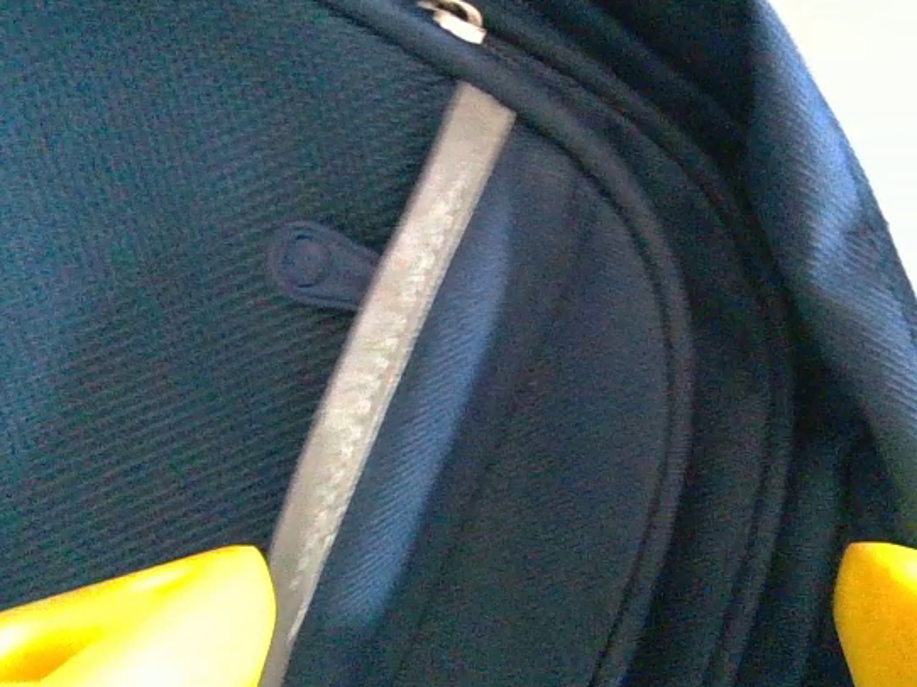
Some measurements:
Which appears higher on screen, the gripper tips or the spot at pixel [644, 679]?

the gripper tips

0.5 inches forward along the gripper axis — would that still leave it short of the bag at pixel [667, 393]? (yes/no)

yes

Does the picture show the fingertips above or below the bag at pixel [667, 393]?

below

